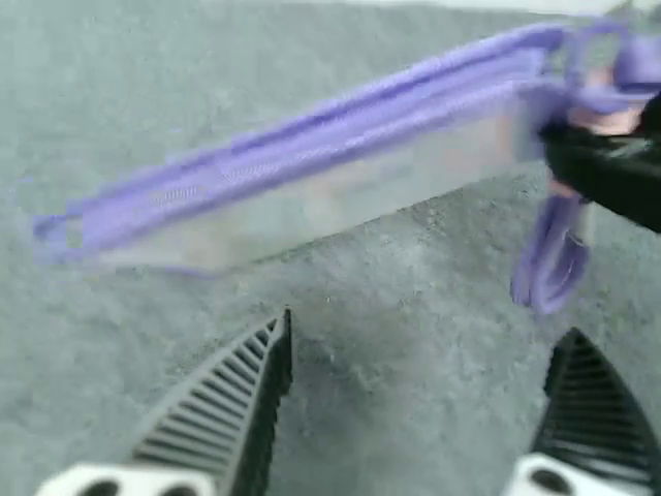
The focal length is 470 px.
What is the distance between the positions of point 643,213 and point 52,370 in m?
0.271

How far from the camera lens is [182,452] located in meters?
0.078

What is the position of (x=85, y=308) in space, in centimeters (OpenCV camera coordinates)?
(-14.0, 3.4, 26.9)

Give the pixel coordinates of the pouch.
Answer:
(310,164)

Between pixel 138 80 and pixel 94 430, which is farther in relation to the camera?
pixel 138 80

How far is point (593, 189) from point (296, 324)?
19.9cm

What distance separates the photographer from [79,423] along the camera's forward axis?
23.9cm

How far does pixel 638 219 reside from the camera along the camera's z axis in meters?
0.115

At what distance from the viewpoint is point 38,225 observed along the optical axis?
28.8cm

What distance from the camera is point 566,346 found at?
111mm

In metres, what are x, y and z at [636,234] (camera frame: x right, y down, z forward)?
(0.267, -0.013, 0.407)

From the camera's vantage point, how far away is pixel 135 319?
0.272 metres

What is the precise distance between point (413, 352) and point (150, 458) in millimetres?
241

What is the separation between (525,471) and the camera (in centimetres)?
7.1

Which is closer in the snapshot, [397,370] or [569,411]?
[569,411]

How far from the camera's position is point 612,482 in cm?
7.4

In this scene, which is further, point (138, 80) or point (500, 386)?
point (138, 80)

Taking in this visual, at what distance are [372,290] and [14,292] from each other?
0.213 meters
